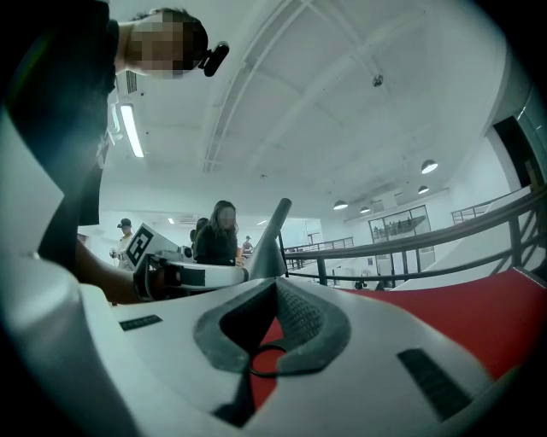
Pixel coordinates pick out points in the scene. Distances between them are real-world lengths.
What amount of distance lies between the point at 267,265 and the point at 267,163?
403.2 centimetres

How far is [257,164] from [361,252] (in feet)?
12.526

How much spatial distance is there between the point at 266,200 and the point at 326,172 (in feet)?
8.403

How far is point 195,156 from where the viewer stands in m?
2.966

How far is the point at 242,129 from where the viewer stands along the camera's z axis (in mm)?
2591

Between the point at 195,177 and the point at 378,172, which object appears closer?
the point at 195,177

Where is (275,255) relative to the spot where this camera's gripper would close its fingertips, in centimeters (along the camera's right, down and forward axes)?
(1.1, 6.0, 24.5)

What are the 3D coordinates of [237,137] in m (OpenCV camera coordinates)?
(-0.903, -1.899, 2.801)

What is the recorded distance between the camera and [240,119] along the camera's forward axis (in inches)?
91.82

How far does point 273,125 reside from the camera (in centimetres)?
261.5

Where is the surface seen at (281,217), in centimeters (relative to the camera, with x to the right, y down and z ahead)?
(2.5, 0.6, 43.1)

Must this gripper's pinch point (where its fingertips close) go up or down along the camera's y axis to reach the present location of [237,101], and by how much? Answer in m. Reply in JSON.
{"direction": "up", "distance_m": 1.999}

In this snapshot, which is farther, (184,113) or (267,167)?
(267,167)

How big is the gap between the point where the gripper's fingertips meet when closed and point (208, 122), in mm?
2990

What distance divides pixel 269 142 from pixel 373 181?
525.2 centimetres

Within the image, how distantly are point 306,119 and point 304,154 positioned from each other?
1242 millimetres

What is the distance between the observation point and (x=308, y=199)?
5.287 metres

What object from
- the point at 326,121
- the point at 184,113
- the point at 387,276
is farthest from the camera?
the point at 326,121

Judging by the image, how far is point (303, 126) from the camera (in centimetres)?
269.0

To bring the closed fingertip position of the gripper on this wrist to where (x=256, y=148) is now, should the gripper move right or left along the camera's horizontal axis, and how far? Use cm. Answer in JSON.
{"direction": "left", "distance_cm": 46.8}

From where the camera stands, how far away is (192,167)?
131.22 inches

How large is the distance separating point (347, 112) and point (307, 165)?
212.0 centimetres

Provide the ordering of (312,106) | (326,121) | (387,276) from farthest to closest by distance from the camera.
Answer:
(326,121), (312,106), (387,276)

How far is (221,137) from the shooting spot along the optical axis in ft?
8.126

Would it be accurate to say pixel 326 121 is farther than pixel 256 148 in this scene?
No

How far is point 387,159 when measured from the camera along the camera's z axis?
369.8cm

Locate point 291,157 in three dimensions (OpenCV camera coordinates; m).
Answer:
(0.521, -1.796, 3.759)
